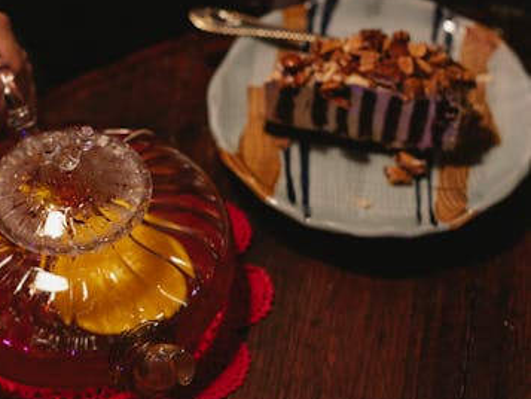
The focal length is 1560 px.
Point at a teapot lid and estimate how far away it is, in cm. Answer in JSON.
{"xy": [69, 191], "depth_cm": 80.5}
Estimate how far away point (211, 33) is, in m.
1.012
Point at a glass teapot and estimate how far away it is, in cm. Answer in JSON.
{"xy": [79, 258], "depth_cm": 79.3}
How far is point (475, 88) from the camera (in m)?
0.929
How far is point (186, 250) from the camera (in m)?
0.812
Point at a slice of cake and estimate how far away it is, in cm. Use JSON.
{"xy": [372, 93], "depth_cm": 89.3}
